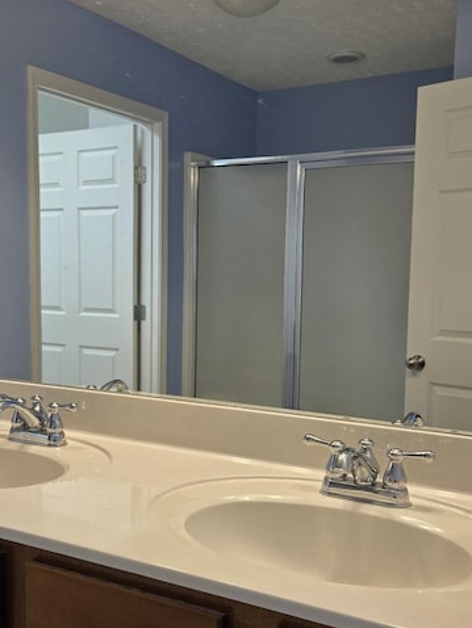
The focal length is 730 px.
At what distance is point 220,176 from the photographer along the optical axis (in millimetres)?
1508

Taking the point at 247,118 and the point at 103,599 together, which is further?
the point at 247,118

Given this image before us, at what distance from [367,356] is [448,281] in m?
0.20

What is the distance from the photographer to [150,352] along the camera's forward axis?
1594 millimetres

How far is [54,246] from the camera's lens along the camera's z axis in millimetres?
1742

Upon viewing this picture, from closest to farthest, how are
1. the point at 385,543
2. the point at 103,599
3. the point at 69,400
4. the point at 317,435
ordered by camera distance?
1. the point at 103,599
2. the point at 385,543
3. the point at 317,435
4. the point at 69,400

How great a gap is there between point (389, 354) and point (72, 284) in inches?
30.8

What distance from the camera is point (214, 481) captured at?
49.3 inches

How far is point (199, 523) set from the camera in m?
1.10

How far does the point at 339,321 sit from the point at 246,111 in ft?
1.48

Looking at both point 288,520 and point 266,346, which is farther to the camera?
point 266,346

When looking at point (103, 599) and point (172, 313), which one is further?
point (172, 313)

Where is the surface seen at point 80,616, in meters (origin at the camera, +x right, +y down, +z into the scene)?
(-0.21, 0.42, 0.96)

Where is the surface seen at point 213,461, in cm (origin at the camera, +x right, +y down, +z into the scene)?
(-4, 29, 141)

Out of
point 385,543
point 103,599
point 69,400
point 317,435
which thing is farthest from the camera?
point 69,400

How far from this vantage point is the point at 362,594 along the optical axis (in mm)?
815

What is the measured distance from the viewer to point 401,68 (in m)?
1.33

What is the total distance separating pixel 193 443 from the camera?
149cm

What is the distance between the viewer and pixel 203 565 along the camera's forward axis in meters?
0.88

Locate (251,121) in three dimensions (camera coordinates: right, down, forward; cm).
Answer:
(3, -37, 145)

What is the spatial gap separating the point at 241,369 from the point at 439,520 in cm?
52

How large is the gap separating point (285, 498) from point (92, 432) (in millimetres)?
603

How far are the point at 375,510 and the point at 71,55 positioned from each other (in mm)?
1202
